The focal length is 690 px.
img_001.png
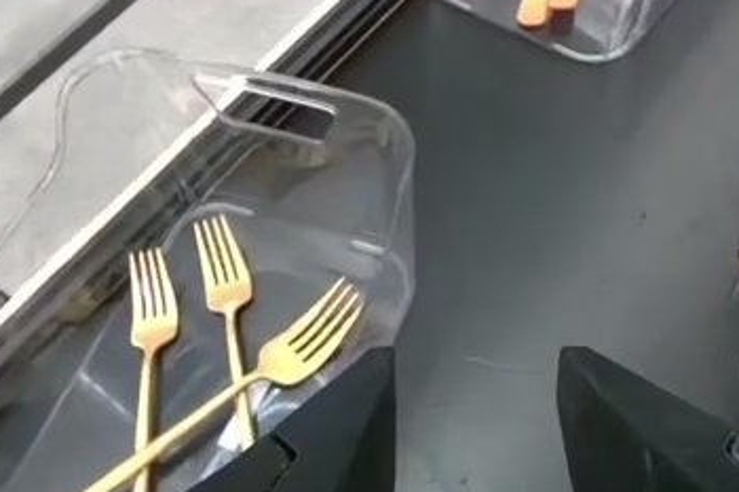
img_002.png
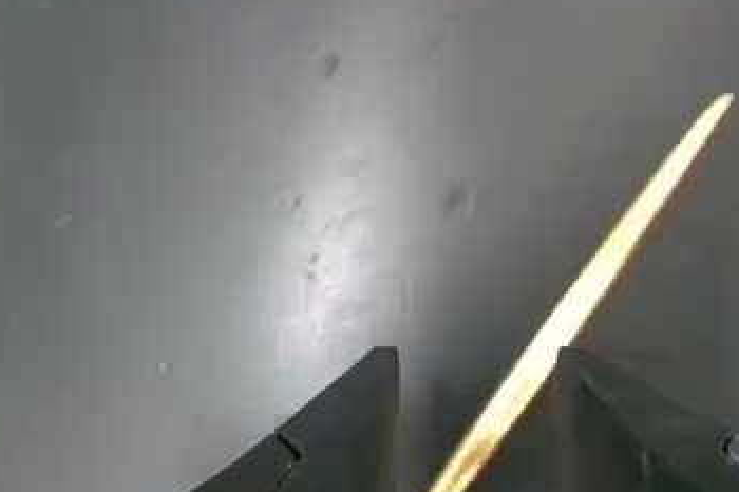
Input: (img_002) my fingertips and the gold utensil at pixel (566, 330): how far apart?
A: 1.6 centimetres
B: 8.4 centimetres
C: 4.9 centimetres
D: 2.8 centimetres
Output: C
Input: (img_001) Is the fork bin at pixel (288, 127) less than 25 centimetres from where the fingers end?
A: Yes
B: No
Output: B
